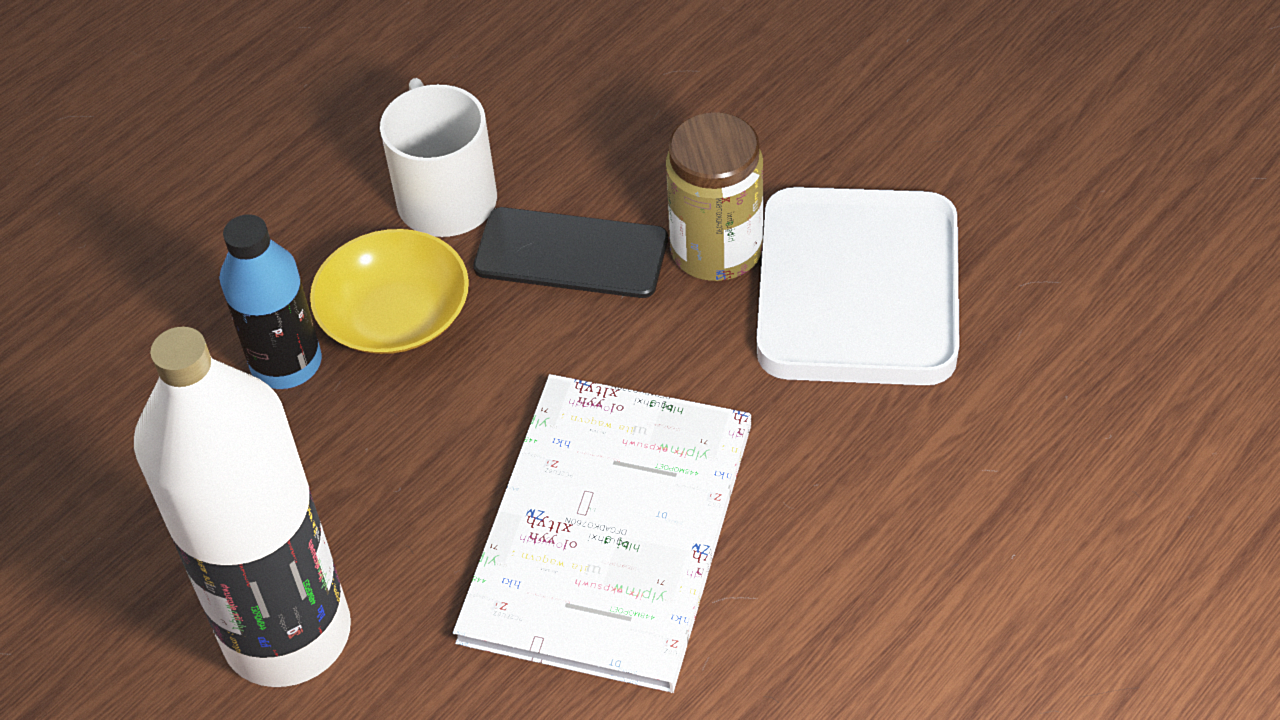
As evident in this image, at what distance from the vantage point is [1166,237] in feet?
4.899

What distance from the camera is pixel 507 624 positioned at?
1.299 metres

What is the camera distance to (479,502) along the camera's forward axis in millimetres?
1376

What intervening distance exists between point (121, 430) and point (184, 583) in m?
0.146

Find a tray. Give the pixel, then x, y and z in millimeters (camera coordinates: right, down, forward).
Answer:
[859,286], at (165, -55, 1474)

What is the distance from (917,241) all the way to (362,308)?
426 mm

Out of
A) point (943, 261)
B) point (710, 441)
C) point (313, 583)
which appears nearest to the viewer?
point (313, 583)

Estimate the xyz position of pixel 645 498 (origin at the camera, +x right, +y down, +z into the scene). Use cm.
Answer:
(0.4, 9.6, 135.4)

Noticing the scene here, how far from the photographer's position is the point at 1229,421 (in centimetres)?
138.8

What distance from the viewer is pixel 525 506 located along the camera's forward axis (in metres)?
1.354

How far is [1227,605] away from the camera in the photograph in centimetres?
129.9

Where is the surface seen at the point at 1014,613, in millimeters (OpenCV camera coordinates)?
(249, 169, 1303)

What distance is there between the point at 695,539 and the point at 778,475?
86 mm

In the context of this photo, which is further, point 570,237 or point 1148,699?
point 570,237

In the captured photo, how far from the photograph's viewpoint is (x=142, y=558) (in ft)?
4.464

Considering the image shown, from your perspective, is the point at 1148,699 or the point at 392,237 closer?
the point at 1148,699

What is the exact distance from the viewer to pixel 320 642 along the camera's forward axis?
1277 millimetres

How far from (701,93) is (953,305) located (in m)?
0.298

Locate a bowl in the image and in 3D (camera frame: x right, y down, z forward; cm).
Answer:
(389,291), at (-19.1, -5.2, 149.1)
